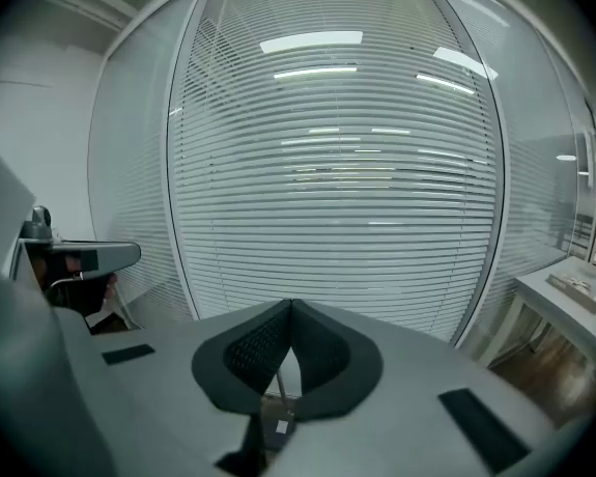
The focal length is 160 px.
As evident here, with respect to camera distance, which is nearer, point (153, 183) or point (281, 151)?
point (281, 151)

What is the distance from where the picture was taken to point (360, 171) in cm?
30.5

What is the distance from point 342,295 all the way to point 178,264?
1.735 ft

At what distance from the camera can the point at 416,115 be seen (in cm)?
24.2

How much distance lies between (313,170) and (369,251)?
22.3 cm

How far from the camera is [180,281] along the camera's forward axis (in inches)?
18.76

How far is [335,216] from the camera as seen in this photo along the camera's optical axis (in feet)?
1.117

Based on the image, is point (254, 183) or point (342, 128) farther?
point (254, 183)

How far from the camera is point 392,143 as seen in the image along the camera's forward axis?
27.5 cm

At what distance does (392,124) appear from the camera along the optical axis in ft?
0.857

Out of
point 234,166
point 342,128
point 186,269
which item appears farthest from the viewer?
point 186,269

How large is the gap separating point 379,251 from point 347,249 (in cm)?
7.6

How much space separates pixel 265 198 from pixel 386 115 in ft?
1.098

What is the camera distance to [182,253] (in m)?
0.447

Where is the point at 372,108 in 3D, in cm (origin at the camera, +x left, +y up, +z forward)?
(-16.6, 28.1, 25.9)

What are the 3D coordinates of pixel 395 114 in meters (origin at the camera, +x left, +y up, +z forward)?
(-0.217, 0.267, 0.252)

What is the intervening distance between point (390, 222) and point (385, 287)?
0.164 m

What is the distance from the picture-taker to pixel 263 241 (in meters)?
0.385

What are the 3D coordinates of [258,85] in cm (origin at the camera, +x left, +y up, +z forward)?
(9.6, 37.4, 27.8)

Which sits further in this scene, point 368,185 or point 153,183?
point 153,183

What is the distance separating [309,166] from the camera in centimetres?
32.1

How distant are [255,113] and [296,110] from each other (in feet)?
0.334

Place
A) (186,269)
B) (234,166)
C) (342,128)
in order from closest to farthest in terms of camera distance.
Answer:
(342,128) → (234,166) → (186,269)
